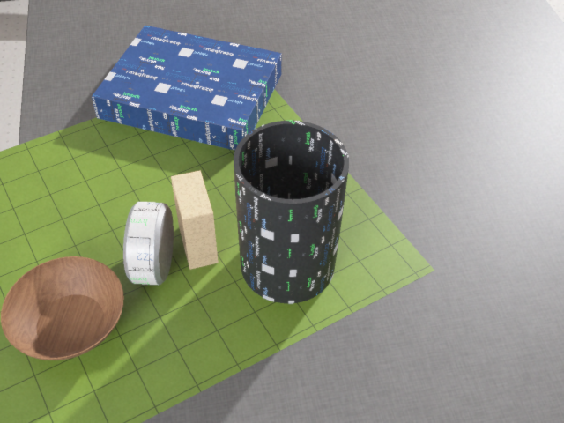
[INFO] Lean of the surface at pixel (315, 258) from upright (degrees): 1 deg
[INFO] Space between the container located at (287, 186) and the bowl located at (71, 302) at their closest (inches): 4.9 inches
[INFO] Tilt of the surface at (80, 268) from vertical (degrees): 32 deg
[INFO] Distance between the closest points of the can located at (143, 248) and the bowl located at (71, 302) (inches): 0.3 inches
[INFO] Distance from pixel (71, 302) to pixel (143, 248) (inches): 4.3 inches
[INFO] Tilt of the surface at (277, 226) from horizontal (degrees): 90 deg
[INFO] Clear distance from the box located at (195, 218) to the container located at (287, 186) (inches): 0.9 inches
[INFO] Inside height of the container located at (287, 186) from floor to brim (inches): 6.2 inches
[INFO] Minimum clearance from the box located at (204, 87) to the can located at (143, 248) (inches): 5.9 inches
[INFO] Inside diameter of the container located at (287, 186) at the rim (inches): 3.8 inches
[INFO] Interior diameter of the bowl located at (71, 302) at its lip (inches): 4.5 inches
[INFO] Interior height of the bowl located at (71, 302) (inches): 1.3 inches
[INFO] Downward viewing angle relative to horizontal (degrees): 50 deg
